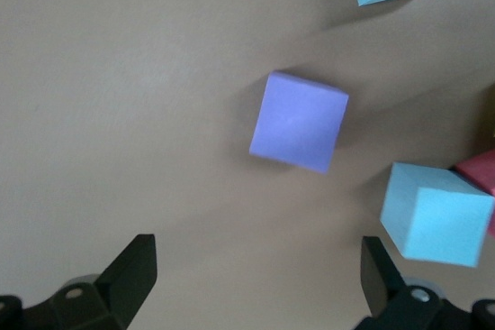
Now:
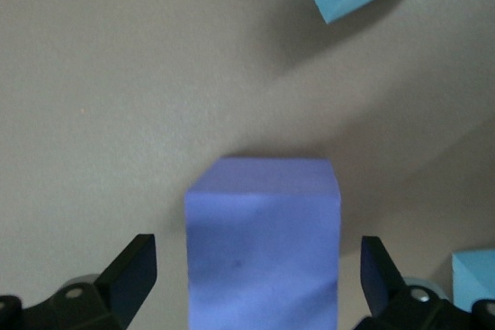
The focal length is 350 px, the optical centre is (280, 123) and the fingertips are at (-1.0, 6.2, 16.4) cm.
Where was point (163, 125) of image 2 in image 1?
[243, 42]
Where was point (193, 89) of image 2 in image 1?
[268, 24]
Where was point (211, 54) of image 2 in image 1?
[285, 5]
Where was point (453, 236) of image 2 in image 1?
[397, 152]
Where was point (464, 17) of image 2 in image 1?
[438, 24]
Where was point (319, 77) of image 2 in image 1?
[345, 37]
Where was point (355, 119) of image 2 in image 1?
[360, 68]
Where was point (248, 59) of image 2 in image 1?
[307, 14]
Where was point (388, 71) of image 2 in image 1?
[386, 44]
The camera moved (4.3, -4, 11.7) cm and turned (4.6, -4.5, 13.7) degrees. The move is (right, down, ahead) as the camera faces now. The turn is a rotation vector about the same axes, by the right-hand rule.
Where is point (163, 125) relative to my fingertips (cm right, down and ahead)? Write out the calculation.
Same point in image 1: (243, 42)
Lens distortion: small
With the camera's turn undone = (243, 42) rotated by (-4.6, 4.5, -13.7) degrees = (256, 79)
Parallax in x = 256 - 163 = 93 px
Pixels from centre = 256 - 280 = -24 px
Depth = (focal length × move right - pixels from centre × move ahead) / parallax = (350 × 4.3 - (-24) × 11.7) / 93 = (1505 - (-280.8)) / 93 = 1785.8 / 93 = 19.2 cm
Right of the camera = (x - centre x) × depth / focal length = (163 - 280) × 19.2 / 350 = -6.4 cm
Down from the camera = (y - centre y) × depth / focal length = (125 - 123) × 19.2 / 350 = 0.1 cm
Offset = (right, down, depth) - fingertips = (-6.4, 0.1, 19.2) - (-1.0, 6.2, 16.4) = (-5.4, -6.1, 2.8) cm
Between the fingers? no
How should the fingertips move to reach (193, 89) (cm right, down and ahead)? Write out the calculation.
Same point in image 1: (268, 24)
Lens distortion: small
With the camera's turn undone = (268, 24) rotated by (-4.6, 4.5, -13.7) degrees = (276, 56)
Parallax in x = 276 - 193 = 83 px
Pixels from centre = 276 - 280 = -4 px
Depth = (focal length × move right - pixels from centre × move ahead) / parallax = (350 × 4.3 - (-4) × 11.7) / 83 = (1505 - (-46.8)) / 83 = 1551.8 / 83 = 18.7 cm
Right of the camera = (x - centre x) × depth / focal length = (193 - 280) × 18.7 / 350 = -4.6 cm
Down from the camera = (y - centre y) × depth / focal length = (89 - 123) × 18.7 / 350 = -1.8 cm
Offset = (right, down, depth) - fingertips = (-4.6, -1.8, 18.7) - (-1.0, 6.2, 16.4) = (-3.6, -8.0, 2.3) cm
Between the fingers? no
